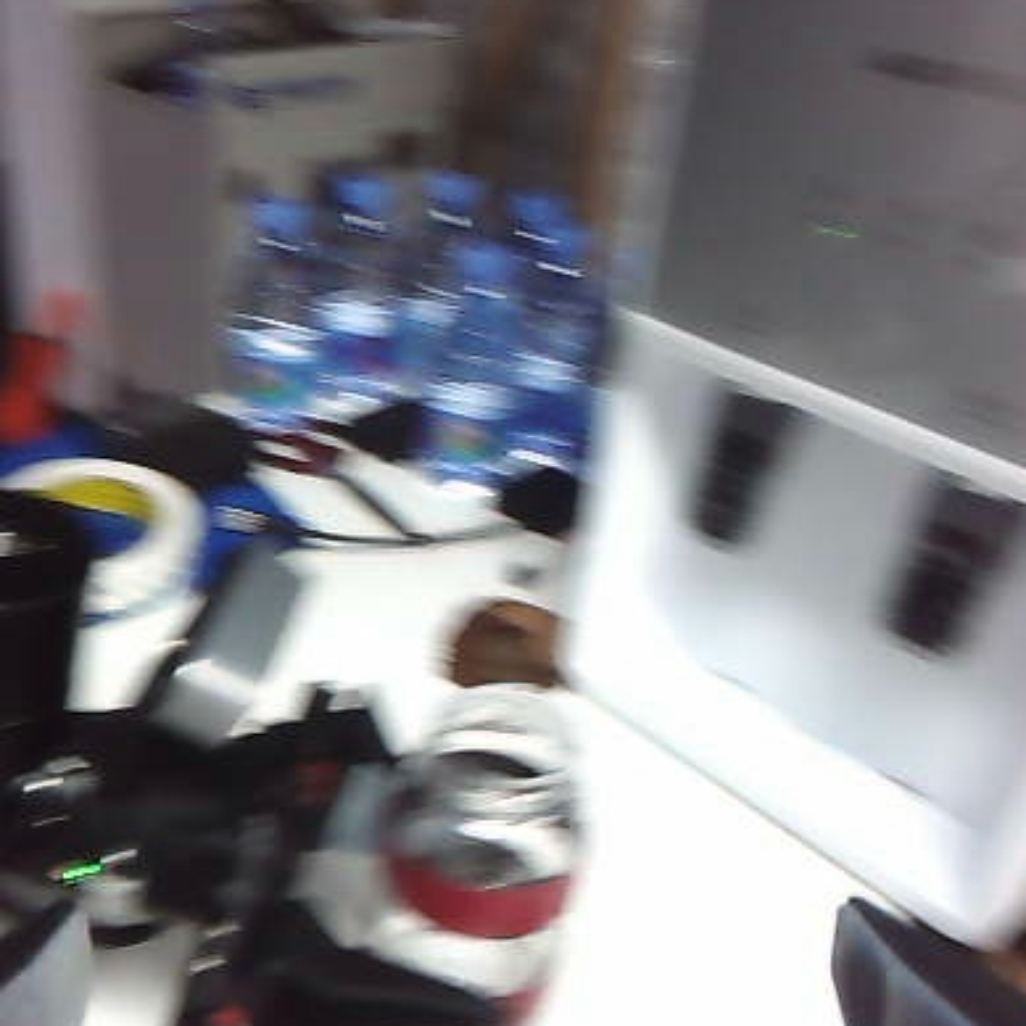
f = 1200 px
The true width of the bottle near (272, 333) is 6.0 cm.
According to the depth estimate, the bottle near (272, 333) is 86.6 cm from the camera.
